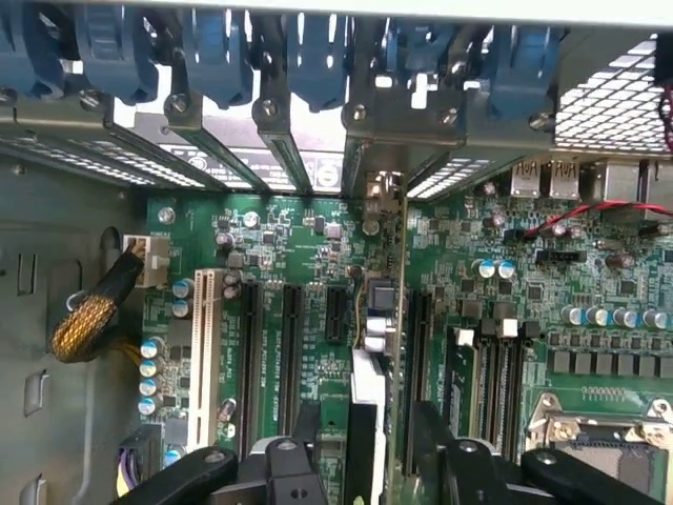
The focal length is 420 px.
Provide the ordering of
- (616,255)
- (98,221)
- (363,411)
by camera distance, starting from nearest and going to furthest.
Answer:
(363,411) → (98,221) → (616,255)

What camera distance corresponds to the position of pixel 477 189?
0.198 metres

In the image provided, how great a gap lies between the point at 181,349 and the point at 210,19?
164 mm

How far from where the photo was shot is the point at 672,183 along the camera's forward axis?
0.173 m

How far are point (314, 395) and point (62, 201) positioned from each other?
5.43 inches

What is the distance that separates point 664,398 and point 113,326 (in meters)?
0.264

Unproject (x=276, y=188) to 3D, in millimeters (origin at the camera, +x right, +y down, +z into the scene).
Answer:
(-29, -33, 200)

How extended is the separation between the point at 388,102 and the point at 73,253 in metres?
0.138

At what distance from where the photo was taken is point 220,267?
204 mm

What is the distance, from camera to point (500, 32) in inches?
3.10

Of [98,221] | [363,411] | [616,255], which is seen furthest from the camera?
[616,255]

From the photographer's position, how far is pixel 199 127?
3.78 inches

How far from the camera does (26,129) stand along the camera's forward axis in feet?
0.326

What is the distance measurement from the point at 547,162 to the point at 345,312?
117 millimetres

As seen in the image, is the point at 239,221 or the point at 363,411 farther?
the point at 239,221

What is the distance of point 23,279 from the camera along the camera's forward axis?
0.136m

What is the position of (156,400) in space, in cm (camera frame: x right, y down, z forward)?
(-8.7, 6.9, 19.9)

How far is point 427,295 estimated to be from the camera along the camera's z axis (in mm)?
198

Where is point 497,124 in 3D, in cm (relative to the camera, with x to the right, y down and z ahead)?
(3.7, -3.0, 9.3)

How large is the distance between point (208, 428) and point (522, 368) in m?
0.153

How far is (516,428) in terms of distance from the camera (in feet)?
0.664

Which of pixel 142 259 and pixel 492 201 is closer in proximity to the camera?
pixel 142 259

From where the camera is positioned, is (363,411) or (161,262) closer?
(363,411)
